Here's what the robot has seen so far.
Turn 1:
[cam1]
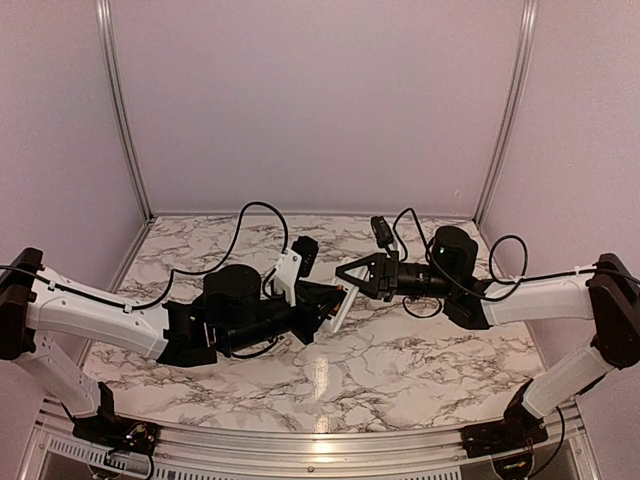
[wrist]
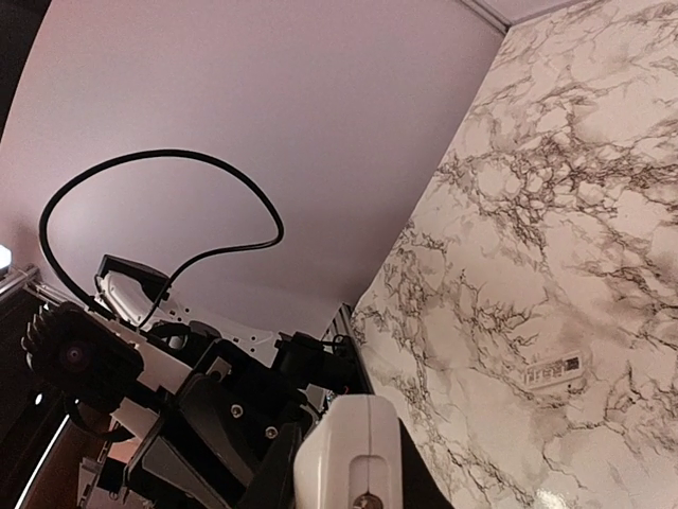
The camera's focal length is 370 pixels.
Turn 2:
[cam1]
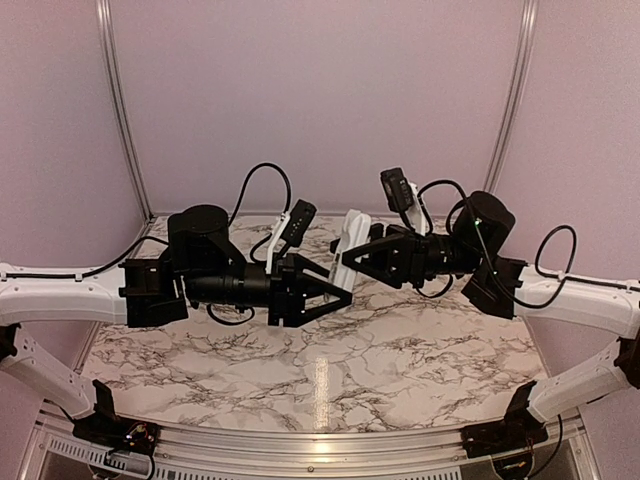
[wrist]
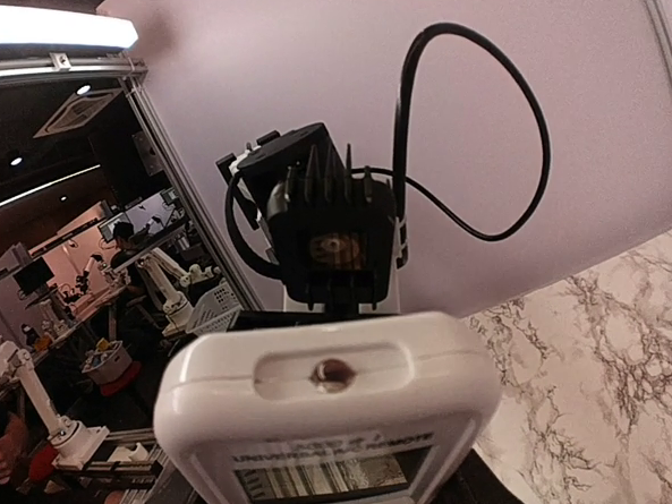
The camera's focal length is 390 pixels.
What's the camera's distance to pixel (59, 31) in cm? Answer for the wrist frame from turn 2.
About 40.9 centimetres.

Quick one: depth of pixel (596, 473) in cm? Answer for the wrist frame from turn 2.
About 31.9 centimetres.

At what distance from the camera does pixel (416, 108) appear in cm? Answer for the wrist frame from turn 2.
About 64.4 centimetres.

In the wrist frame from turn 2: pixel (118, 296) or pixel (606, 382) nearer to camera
Pixel (606, 382).

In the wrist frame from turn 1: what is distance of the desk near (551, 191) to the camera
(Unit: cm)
About 35.8 centimetres.

